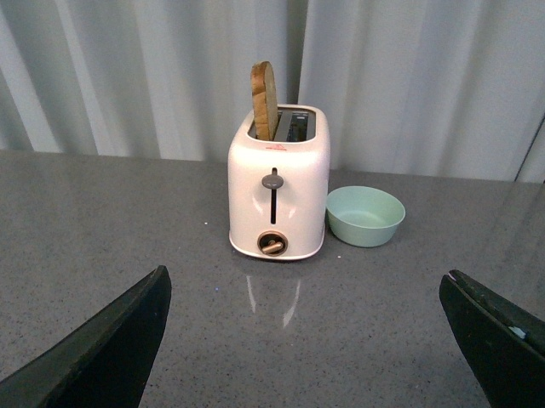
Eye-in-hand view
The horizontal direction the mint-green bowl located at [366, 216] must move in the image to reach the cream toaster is left.
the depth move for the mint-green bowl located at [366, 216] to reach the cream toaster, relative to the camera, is closer
